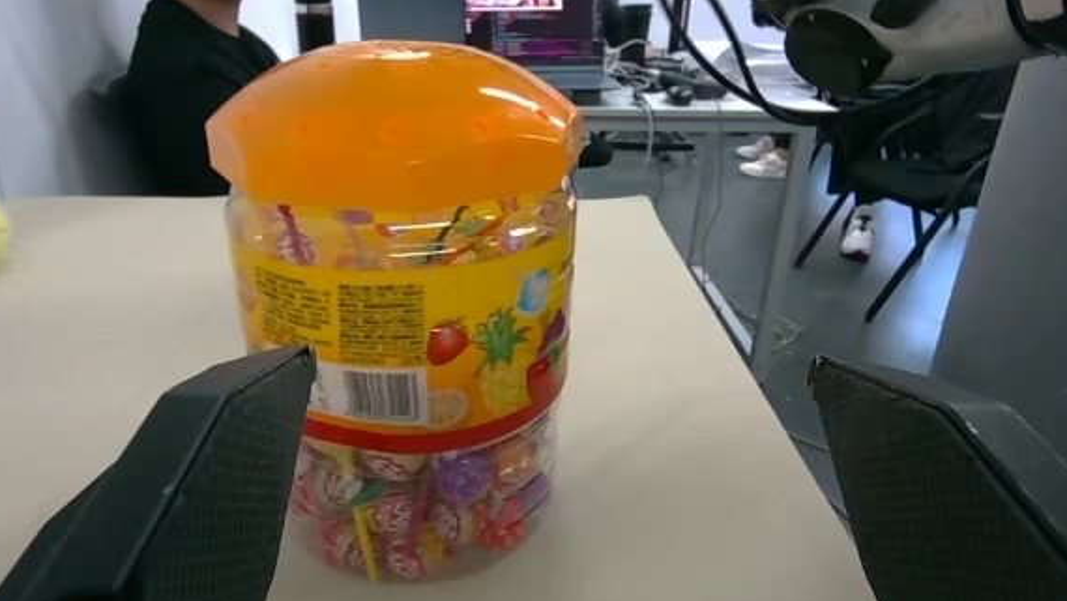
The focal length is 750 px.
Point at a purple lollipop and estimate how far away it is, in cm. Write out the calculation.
Pixel: (465, 474)
Edges: (435, 483), (490, 476)
Size in pixels = √((490 - 435)² + (483 - 476)²) = 55 px
Actual size ≈ 2.0 cm
Distance = focal length · actual size / size in pixels = 750 · 2.0 / 55 = 27.3 cm
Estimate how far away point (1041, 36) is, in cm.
34.4
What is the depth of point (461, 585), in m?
0.28
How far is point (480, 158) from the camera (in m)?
0.21
